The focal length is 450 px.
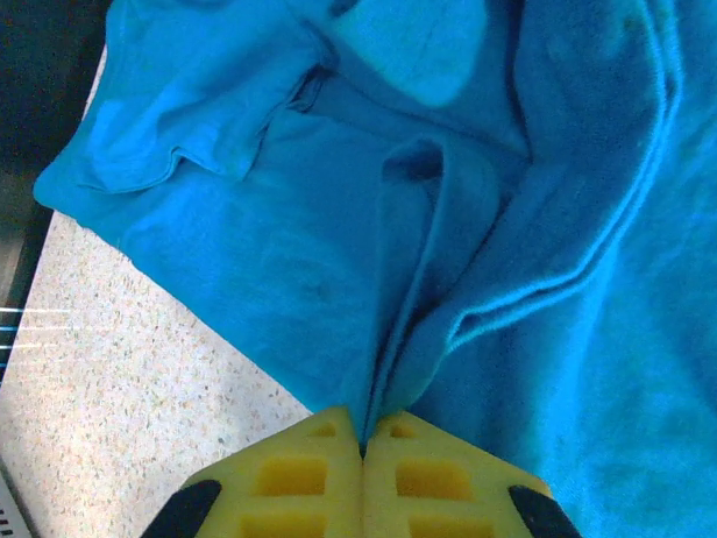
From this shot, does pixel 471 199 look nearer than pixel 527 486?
No

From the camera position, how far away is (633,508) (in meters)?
0.13

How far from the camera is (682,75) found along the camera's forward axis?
12.8cm

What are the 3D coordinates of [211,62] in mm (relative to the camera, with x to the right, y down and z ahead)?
(-77, -108, 236)

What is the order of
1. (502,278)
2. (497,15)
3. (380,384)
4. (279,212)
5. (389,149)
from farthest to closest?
(279,212) → (389,149) → (497,15) → (502,278) → (380,384)

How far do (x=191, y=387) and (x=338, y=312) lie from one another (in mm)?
113

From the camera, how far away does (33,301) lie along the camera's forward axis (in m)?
0.38

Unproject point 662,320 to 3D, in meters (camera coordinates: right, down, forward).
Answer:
(0.090, 0.015, 0.133)

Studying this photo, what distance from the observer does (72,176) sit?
0.30m

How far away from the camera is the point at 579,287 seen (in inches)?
4.95

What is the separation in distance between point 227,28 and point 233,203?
0.09 metres

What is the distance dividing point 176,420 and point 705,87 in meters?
0.28

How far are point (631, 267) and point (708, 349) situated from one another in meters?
0.03

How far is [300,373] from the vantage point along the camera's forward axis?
20.4 cm

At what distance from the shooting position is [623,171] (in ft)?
0.42

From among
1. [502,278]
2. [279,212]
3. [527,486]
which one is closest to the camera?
[527,486]

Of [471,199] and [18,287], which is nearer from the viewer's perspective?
[471,199]

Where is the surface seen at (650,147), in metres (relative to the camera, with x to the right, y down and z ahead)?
(0.081, -0.034, 0.125)

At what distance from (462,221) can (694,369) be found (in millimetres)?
77

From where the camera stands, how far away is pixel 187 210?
0.25 metres

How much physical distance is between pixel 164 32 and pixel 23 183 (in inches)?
7.85

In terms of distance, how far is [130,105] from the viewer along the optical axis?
279mm

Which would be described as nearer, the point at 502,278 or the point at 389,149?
the point at 502,278
